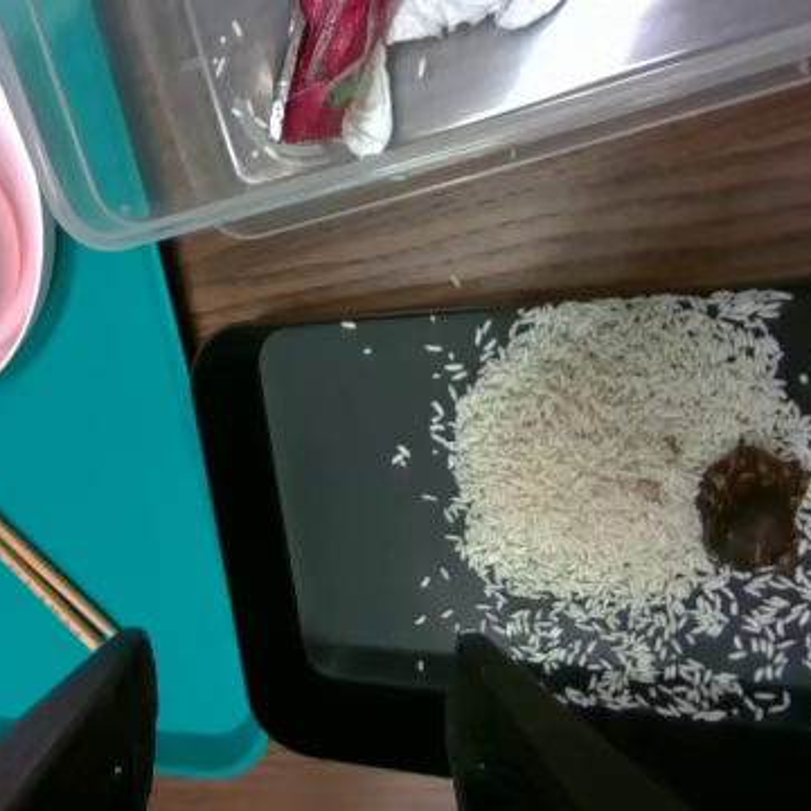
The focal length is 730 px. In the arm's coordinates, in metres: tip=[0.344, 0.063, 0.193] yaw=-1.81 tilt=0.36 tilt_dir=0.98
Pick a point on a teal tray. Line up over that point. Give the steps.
Teal tray: at (70, 440)
Where the gripper would land: (477, 345)
Error right in the picture ≈ -0.189 m
Error up in the picture ≈ -0.062 m
Picture right, in the arm's axes = (cos(yaw), sin(yaw)) = (cos(-1.81), sin(-1.81)) = (-0.237, -0.972)
Picture up, in the arm's axes = (-sin(yaw), cos(yaw)) = (0.972, -0.237)
Move = error right * picture right + error up * picture up = -0.189 * (-0.237, -0.972) + (-0.062) * (0.972, -0.237) = (-0.015, 0.198) m
New position = tip + move = (0.344, 0.063) + (-0.015, 0.198) = (0.329, 0.261) m
Length of the move = sqrt((-0.015)^2 + 0.198^2) = 0.199 m
Lined up before moving (within 0.02 m)? 0.199 >= 0.02, so no
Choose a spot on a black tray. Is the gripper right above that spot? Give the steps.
Black tray: at (345, 701)
Where the gripper would land: (477, 345)
Error right in the picture ≈ -0.045 m
Error up in the picture ≈ -0.169 m
Picture right, in the arm's axes = (cos(yaw), sin(yaw)) = (cos(-1.81), sin(-1.81)) = (-0.237, -0.972)
Picture up, in the arm's axes = (-sin(yaw), cos(yaw)) = (0.972, -0.237)
Move = error right * picture right + error up * picture up = -0.045 * (-0.237, -0.972) + (-0.169) * (0.972, -0.237) = (-0.154, 0.084) m
New position = tip + move = (0.344, 0.063) + (-0.154, 0.084) = (0.190, 0.147) m
Length of the move = sqrt((-0.154)^2 + 0.084^2) = 0.175 m
Lined up (within 0.02 m)? 0.175 >= 0.02, so no
